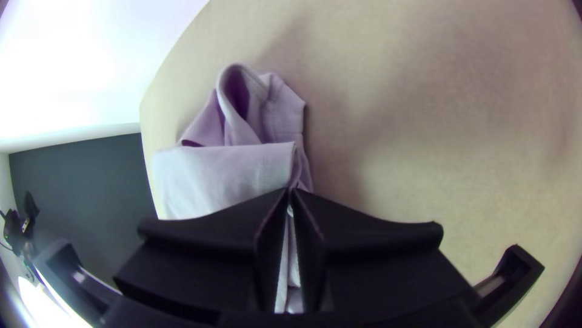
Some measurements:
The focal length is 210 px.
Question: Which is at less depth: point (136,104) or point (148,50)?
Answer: That would be point (148,50).

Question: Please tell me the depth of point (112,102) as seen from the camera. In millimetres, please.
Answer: The camera is 503 mm from point (112,102).

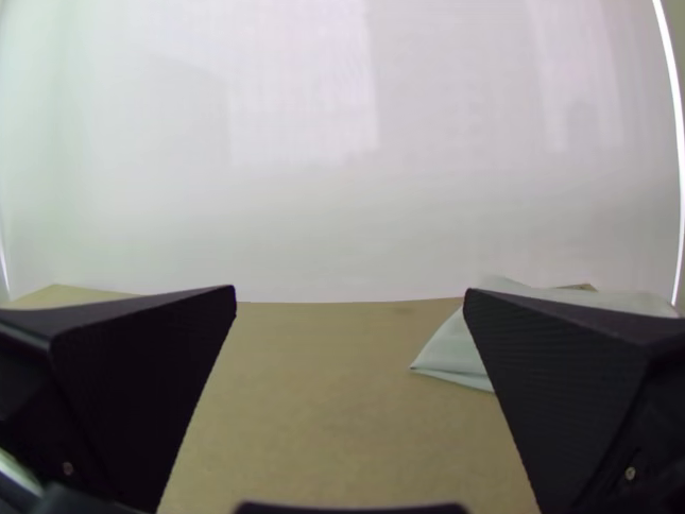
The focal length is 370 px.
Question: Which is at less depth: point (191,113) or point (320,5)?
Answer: That would be point (320,5).

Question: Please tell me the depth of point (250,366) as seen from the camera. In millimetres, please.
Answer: The camera is 413 mm from point (250,366).

